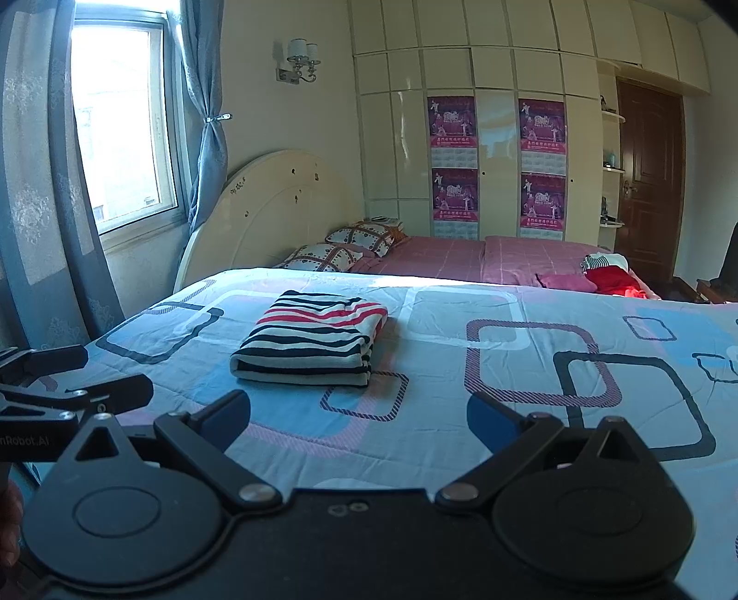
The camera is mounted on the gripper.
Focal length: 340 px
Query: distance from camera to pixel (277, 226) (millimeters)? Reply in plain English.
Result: Pixel (277, 226) appears at a camera distance of 1715 mm.
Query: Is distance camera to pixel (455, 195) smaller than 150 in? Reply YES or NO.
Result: YES.
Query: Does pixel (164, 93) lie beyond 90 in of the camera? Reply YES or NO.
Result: NO.
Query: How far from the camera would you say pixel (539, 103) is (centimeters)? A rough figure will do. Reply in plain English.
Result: The distance between the lens and pixel (539, 103) is 210 cm.
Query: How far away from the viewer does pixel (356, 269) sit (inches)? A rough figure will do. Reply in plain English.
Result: Looking through the camera, pixel (356, 269) is about 68 in away.
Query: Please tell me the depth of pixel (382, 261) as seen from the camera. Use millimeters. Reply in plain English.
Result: The camera is separated from pixel (382, 261) by 1947 mm.
